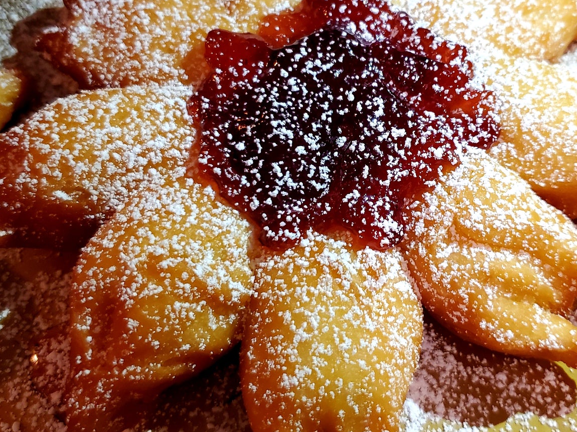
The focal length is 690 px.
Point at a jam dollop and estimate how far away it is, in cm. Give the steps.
Location: (335, 116)
Edges: (199, 139), (491, 93)
Apparent size = √((491 - 199)² + (139 - 93)²) = 296 px
Actual size ≈ 5.5 cm
Depth = focal length × actual size / apparent size = 690 × 5.5 / 296 = 12.8 cm
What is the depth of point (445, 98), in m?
0.132
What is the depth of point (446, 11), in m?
0.141
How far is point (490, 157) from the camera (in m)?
0.134
